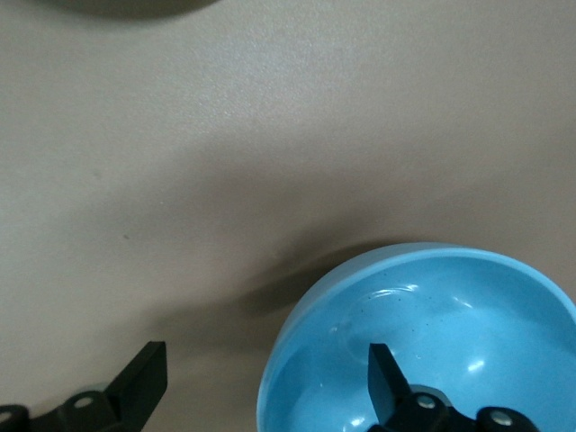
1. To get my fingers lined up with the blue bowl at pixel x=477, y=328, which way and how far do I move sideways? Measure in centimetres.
It comes to 10.2 cm to the right.
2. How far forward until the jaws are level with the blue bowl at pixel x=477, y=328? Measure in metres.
About 0.007 m.
